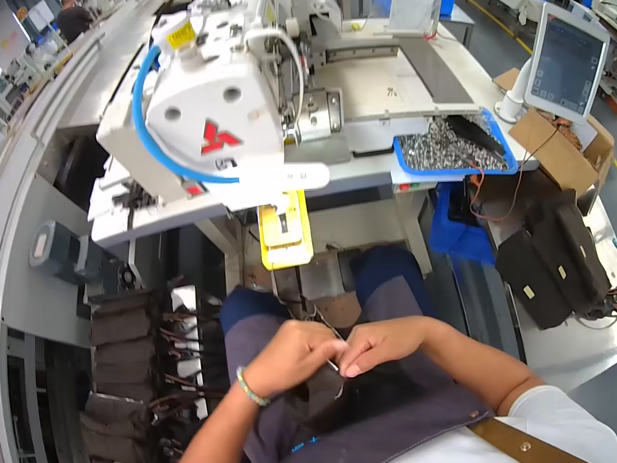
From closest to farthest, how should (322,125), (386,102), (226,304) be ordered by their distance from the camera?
(322,125), (386,102), (226,304)

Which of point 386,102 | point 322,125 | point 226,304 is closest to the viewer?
point 322,125

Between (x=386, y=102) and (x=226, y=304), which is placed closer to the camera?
(x=386, y=102)

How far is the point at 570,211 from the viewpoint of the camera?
1.660 ft

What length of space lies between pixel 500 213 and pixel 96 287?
4.163ft

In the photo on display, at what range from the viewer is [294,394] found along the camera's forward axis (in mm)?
352

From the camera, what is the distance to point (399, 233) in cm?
119.8

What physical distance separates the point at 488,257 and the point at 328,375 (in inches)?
29.94

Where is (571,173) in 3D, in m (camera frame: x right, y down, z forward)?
(0.659, -0.175, 0.531)

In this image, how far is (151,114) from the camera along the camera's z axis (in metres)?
0.198

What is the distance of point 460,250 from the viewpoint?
2.930 ft

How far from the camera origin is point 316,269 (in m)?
1.199

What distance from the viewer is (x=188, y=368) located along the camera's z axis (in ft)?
2.282

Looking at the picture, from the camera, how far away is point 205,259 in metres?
1.332

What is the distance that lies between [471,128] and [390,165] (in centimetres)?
23.9

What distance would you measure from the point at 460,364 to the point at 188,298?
0.711m

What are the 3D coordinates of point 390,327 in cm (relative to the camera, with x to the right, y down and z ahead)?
(10.0, 11.6, 34.3)

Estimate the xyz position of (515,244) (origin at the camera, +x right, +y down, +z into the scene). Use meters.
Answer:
(0.471, 0.017, 0.567)

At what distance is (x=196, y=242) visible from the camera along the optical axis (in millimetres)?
1346

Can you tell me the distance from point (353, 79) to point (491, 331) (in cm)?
118.1

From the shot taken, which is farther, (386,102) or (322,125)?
(386,102)

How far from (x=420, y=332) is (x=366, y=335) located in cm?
7.2
